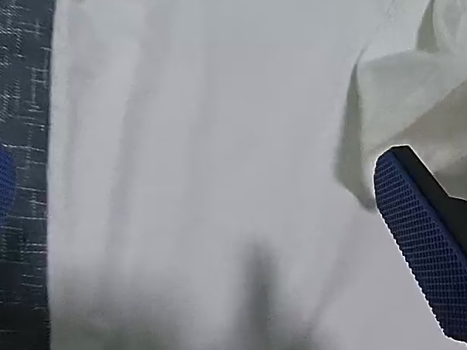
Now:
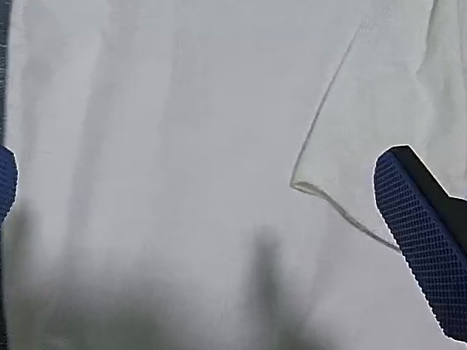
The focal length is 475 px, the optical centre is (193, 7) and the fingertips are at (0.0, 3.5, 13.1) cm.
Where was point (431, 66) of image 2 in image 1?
[439, 74]
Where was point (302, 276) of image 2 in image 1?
[317, 273]
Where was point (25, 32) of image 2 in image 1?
[68, 37]
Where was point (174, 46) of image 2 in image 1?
[202, 55]
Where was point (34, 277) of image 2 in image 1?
[76, 274]
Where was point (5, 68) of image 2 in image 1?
[50, 70]
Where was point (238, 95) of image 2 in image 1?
[262, 101]
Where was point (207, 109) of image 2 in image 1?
[233, 114]
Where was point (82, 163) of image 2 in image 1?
[121, 163]
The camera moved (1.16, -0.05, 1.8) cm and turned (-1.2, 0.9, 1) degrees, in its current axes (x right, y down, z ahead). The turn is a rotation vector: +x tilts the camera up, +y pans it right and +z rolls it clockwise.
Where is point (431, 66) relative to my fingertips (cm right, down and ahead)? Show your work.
Same point in image 1: (439, 74)
Lens distortion: too large to triangulate
Depth ~ 29.7 cm
Right of the camera ~ 16.4 cm
Down from the camera ~ 4.1 cm
From the fingertips = (right, down, depth) - fingertips = (16.4, 4.1, 29.7) - (0.0, 3.5, 13.1) = (16.4, 0.6, 16.6) cm
Between the fingers? no
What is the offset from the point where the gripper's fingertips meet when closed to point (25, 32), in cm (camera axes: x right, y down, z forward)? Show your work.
Same point in image 1: (68, 37)
Lens distortion: too large to triangulate
Depth ~ 19.9 cm
Right of the camera ~ -7.3 cm
Down from the camera ~ 1.1 cm
From the fingertips = (right, down, depth) - fingertips = (-7.3, 1.1, 19.9) - (0.0, 3.5, 13.1) = (-7.3, -2.4, 6.8) cm
Between the fingers? no
